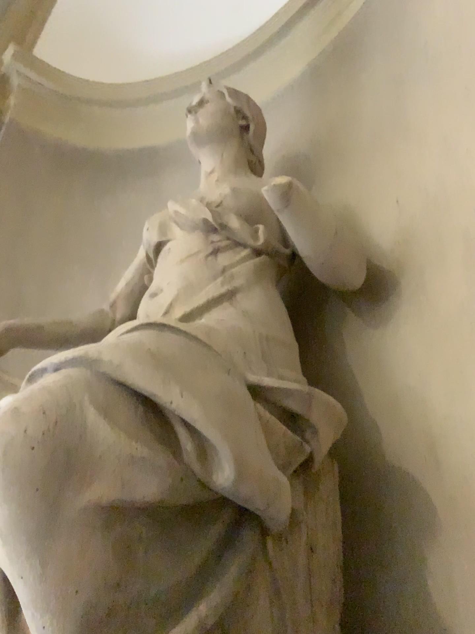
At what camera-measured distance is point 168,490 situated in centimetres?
113

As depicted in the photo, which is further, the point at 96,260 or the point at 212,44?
the point at 212,44

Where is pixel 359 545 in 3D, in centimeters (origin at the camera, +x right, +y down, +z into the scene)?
(41, 78, 182)

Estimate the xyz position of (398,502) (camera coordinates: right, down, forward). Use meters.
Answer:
(0.52, 0.61, 1.73)

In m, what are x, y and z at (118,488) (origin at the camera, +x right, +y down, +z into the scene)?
(-0.25, 0.35, 1.09)

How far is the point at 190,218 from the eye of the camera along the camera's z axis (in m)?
2.11

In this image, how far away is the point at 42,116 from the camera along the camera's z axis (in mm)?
3836

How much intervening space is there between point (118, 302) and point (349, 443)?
1.19m

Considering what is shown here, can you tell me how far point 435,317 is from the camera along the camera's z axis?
181 centimetres

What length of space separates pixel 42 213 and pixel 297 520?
2769 mm

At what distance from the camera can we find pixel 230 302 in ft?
5.85

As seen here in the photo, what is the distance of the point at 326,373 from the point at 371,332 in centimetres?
27

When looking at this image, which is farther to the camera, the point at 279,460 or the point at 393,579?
the point at 393,579

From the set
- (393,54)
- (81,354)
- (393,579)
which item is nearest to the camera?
(81,354)

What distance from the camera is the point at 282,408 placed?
1.43 m

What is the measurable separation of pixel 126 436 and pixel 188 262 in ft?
3.15

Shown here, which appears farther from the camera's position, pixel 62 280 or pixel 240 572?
pixel 62 280

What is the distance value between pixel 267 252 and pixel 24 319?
165cm

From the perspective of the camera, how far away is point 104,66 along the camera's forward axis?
13.9 ft

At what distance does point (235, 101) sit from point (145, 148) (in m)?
1.48

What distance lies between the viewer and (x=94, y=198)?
3.65 meters

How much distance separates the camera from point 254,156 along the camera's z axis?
262 cm

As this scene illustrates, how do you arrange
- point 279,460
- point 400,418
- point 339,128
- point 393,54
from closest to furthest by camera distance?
point 279,460, point 400,418, point 393,54, point 339,128
